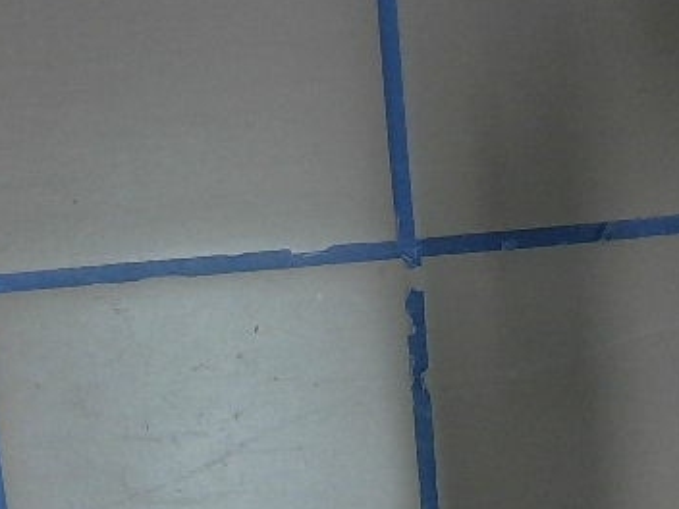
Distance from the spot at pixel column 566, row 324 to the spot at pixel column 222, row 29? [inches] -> 9.2
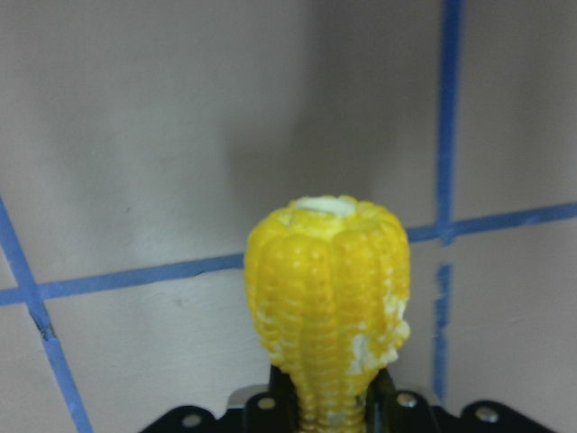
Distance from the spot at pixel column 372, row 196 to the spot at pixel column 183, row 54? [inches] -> 5.2
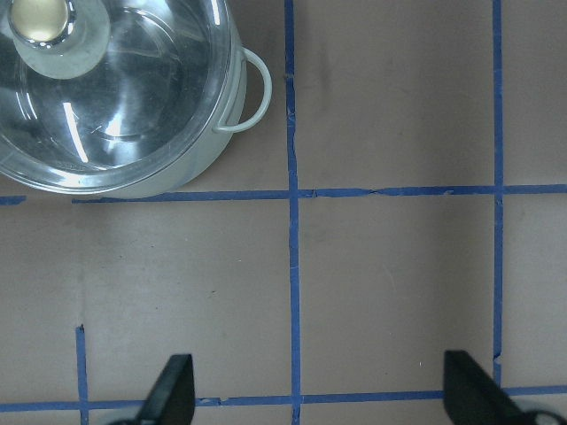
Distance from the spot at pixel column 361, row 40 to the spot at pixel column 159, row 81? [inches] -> 9.2
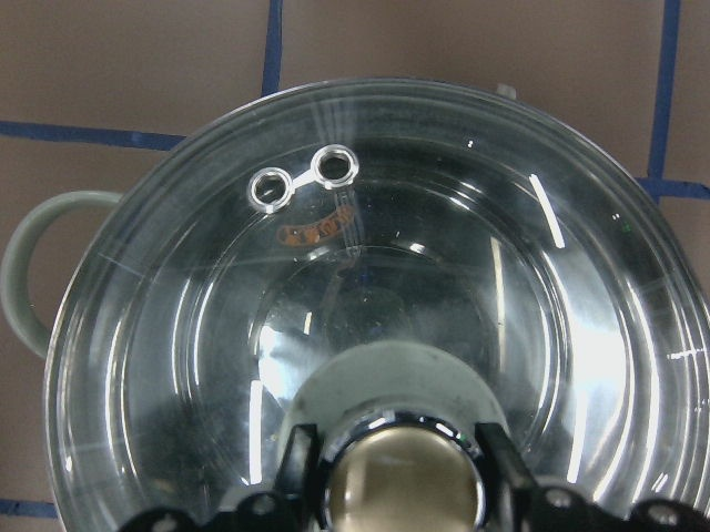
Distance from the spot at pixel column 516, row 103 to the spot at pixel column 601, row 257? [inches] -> 2.5
